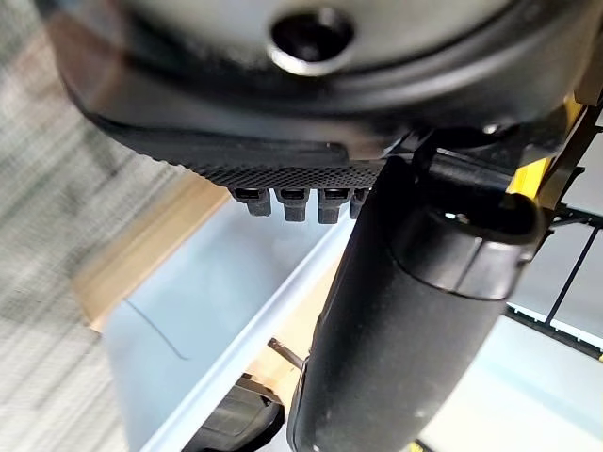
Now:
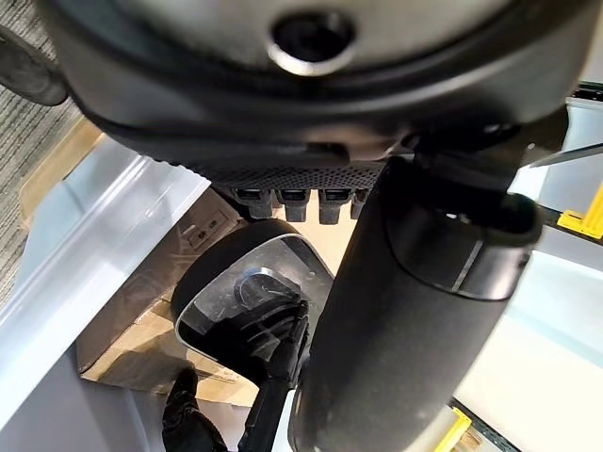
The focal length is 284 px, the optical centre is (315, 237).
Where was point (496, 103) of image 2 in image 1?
on the gripper
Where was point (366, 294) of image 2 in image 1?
on the gripper
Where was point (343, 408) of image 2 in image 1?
on the gripper
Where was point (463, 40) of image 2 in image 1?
on the gripper
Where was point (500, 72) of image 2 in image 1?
on the gripper
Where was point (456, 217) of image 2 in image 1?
on the gripper
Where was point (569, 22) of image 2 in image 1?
on the gripper
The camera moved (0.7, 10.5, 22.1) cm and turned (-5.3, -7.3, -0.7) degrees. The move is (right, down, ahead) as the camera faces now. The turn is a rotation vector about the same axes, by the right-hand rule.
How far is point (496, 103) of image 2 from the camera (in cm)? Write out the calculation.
In image 1: it moves with the camera, so can't triangulate
Depth by eye ≈ 4.8 cm
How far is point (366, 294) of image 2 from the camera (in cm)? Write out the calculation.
In image 1: it moves with the camera, so can't triangulate
Depth by eye ≈ 6.9 cm
